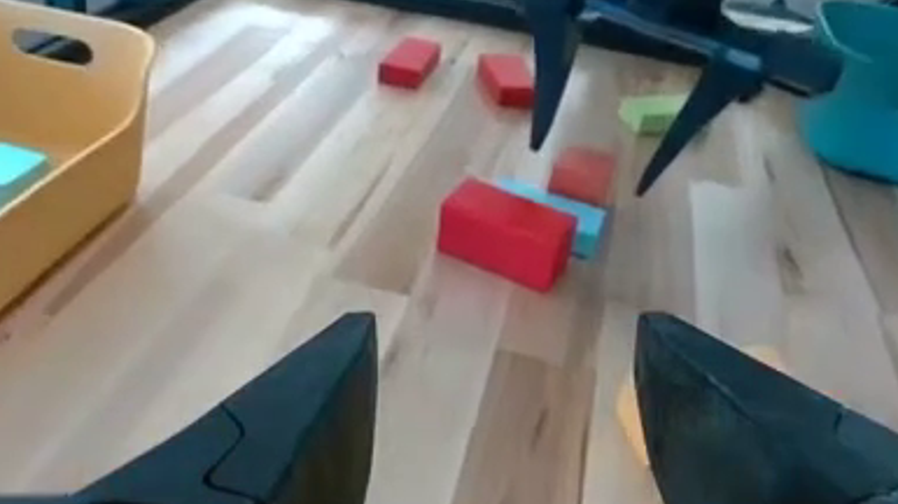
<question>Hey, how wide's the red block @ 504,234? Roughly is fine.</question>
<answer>I'd say 39 mm.</answer>
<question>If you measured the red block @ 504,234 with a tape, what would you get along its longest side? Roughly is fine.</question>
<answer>I'd guess 63 mm.</answer>
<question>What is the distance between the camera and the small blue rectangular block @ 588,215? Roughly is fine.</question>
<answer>That's 390 mm.</answer>
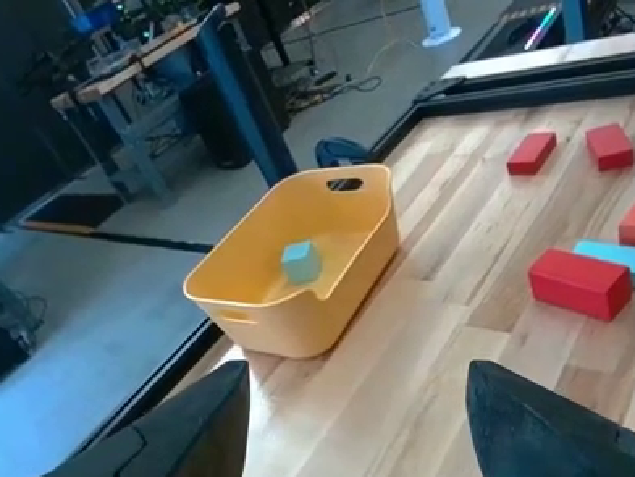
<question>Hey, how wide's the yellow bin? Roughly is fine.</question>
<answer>I'd say 216 mm.</answer>
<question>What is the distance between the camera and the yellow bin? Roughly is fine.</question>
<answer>That's 414 mm.</answer>
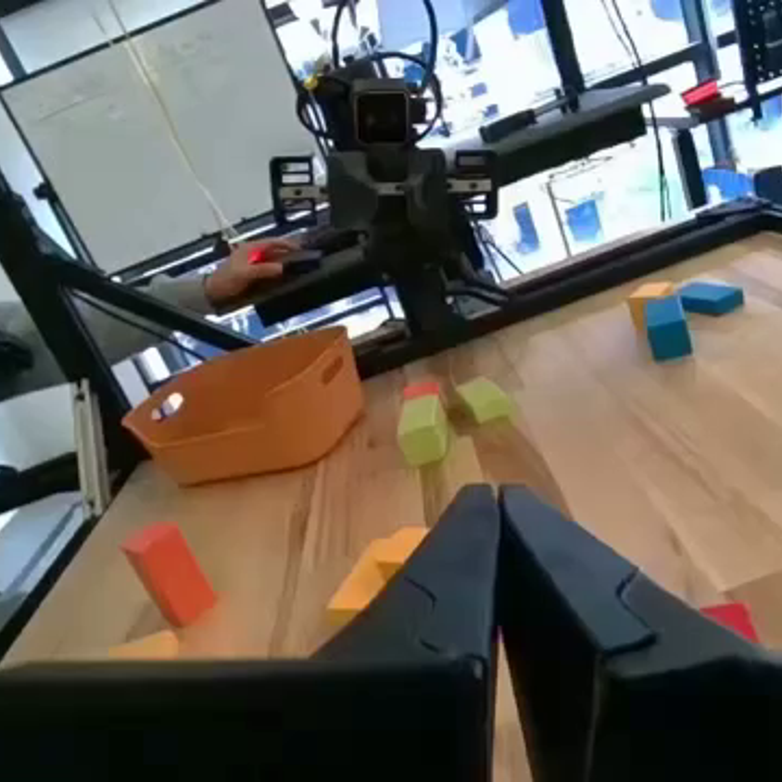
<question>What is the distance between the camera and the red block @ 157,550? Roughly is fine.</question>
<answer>That's 433 mm.</answer>
